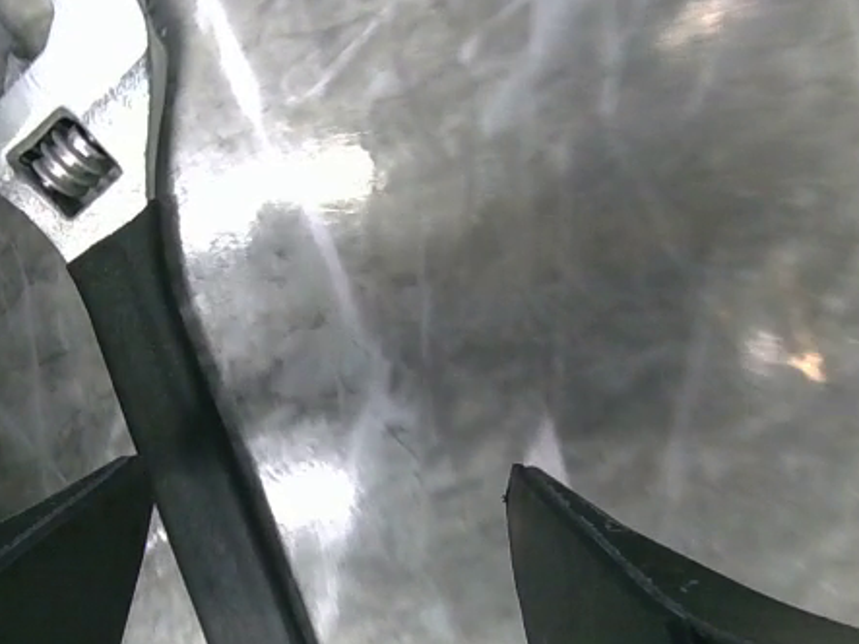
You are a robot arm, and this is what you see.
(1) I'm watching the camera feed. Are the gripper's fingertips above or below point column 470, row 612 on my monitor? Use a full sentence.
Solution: The gripper's fingertips appear above point column 470, row 612 in the photo.
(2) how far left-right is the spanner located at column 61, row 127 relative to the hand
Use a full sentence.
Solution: The lateral move that lines the hand up with the spanner located at column 61, row 127 is 53mm to the left.
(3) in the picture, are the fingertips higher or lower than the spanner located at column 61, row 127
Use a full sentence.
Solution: The fingertips are lower in the picture.
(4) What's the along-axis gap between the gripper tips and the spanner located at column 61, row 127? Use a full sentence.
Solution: In the gripper's forward direction, the gap from the tips to the spanner located at column 61, row 127 measures 52mm.
